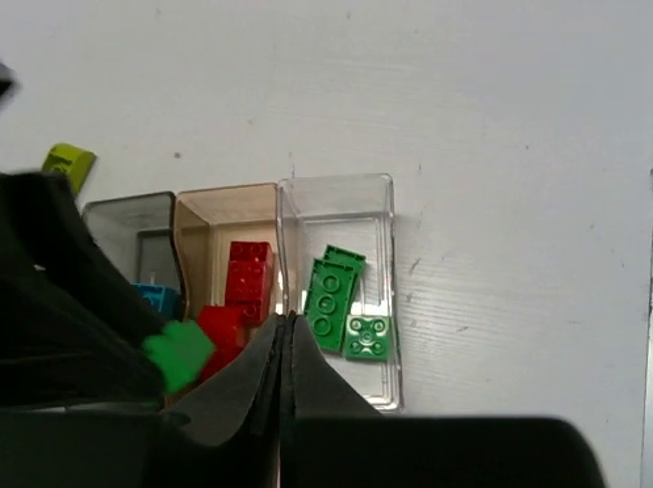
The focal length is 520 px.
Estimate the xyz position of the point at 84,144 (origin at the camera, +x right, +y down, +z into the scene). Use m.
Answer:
(-0.231, -0.095, 0.487)

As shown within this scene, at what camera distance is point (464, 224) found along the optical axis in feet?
1.32

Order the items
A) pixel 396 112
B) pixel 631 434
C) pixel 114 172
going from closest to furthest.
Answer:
pixel 631 434, pixel 396 112, pixel 114 172

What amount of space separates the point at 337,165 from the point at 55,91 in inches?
11.94

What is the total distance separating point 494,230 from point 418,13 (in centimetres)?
20.7

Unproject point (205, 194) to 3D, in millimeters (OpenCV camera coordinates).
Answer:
(-89, -36, 378)

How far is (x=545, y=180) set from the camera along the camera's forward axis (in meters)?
0.40

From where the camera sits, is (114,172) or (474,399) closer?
(474,399)

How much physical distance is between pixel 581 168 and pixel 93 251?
34.9 cm

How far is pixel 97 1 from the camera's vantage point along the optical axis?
53.2 cm

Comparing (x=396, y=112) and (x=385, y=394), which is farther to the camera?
(x=396, y=112)

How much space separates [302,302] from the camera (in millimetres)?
404

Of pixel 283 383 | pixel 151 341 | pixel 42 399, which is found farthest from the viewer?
pixel 151 341

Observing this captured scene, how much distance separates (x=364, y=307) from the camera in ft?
1.30

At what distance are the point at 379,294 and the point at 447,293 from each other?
2.02 inches

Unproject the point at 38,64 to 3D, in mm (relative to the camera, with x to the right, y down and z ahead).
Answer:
(-296, -184, 524)

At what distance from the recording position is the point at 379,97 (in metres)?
0.45

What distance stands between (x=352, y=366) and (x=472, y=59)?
0.27 meters

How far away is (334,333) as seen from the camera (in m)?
0.37

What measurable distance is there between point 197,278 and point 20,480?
14.97 inches

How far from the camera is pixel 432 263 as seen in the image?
0.40 metres

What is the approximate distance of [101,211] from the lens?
398 mm

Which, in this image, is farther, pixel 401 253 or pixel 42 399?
pixel 401 253
